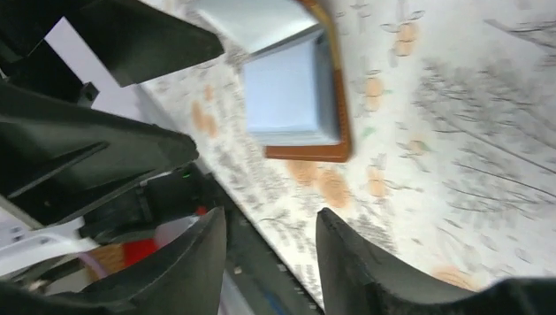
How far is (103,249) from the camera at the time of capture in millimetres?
641

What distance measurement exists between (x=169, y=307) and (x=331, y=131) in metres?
0.184

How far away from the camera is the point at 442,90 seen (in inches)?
7.17

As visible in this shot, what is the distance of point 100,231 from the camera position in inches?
16.62

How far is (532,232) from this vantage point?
0.161m

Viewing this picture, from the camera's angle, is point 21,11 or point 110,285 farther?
point 21,11

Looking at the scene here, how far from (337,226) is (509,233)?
100mm

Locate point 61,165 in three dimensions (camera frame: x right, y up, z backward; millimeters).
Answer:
(-90, -3, -156)

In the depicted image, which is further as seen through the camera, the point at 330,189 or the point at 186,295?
the point at 330,189

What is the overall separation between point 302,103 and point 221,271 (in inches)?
5.31

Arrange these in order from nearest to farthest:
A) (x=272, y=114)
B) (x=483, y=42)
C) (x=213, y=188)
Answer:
1. (x=483, y=42)
2. (x=272, y=114)
3. (x=213, y=188)

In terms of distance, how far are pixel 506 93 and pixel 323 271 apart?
0.105 meters

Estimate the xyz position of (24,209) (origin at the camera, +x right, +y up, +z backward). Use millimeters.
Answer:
(-109, -22, -161)

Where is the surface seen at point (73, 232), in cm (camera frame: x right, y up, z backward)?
(-22.7, -8.3, -41.7)

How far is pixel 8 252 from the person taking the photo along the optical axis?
39.7cm

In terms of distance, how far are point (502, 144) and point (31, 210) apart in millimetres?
205

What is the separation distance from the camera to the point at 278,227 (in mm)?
358

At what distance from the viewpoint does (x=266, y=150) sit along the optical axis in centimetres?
33.3

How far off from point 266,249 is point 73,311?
358 millimetres

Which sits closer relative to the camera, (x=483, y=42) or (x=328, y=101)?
(x=483, y=42)

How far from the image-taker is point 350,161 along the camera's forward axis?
24.9cm

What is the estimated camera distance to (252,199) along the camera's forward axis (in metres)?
0.392

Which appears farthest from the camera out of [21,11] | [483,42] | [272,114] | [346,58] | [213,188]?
[213,188]
